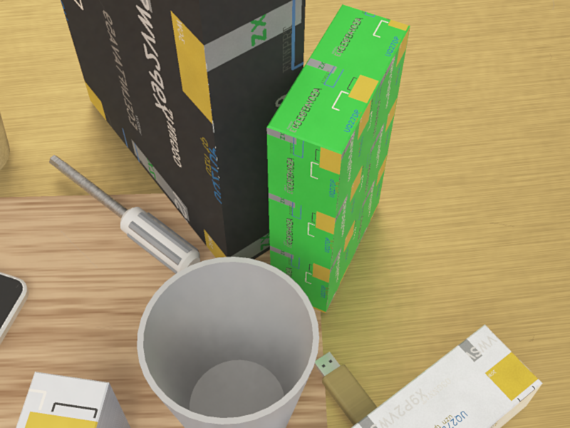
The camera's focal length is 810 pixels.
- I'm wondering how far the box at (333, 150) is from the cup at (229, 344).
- The distance is about 16.1 cm.
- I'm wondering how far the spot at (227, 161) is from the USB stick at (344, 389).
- The distance is about 15.6 cm.
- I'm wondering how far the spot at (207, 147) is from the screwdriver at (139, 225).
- The distance is about 12.4 cm.
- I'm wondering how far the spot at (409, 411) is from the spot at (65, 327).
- The distance is about 22.3 cm.
